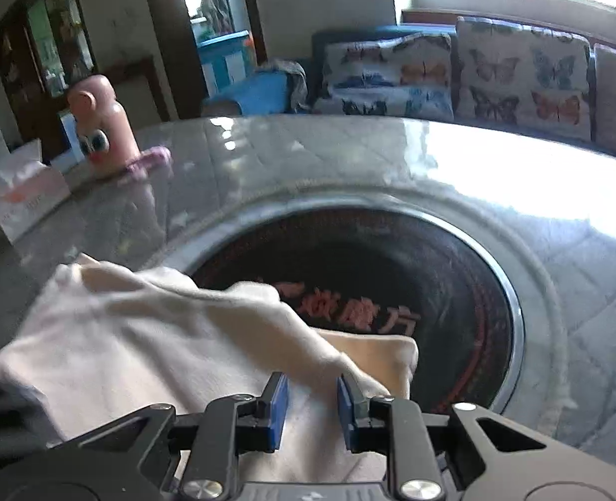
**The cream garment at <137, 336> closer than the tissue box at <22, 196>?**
Yes.

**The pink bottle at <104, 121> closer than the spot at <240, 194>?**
No.

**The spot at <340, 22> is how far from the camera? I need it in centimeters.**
170.1 cm.

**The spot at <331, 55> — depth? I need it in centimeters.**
163.0 cm.

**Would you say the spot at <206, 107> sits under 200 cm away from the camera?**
Yes.

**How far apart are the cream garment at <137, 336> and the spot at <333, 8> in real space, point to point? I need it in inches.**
78.7 in.

